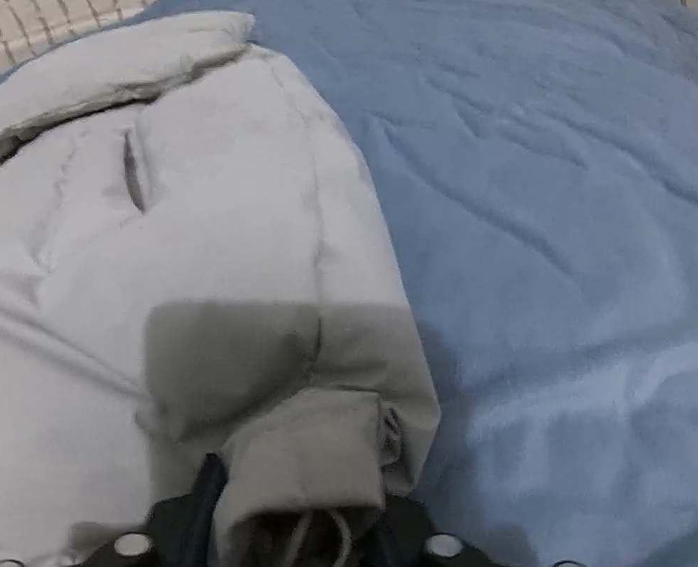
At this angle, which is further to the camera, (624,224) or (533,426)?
(624,224)

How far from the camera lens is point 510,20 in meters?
0.421

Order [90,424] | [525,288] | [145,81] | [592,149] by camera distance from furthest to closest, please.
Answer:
[145,81] → [592,149] → [525,288] → [90,424]

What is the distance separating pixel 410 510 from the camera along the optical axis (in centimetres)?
8.5

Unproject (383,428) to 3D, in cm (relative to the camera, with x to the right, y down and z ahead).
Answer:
(1.0, 3.7, 10.9)

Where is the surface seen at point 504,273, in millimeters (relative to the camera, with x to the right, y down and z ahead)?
(63, -6, 168)

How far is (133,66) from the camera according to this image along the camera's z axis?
0.965 ft

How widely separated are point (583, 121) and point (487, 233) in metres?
0.144

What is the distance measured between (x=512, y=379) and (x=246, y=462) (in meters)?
0.090

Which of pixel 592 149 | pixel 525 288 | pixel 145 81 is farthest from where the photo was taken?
pixel 145 81

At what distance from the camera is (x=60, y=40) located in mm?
1013

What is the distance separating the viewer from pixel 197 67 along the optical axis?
291mm

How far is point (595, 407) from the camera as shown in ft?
0.397

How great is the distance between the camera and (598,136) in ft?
0.762

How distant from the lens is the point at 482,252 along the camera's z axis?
178 mm

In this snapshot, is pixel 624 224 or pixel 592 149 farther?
pixel 592 149

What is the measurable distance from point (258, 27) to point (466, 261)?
51.0cm

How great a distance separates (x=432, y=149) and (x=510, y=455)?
0.176 m

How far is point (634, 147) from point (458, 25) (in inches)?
11.04

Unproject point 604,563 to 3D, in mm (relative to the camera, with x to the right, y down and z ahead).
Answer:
(76, 73, 88)

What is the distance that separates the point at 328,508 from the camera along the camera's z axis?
7.9cm

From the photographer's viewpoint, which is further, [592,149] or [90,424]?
[592,149]

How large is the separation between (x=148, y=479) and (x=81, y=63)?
378 mm
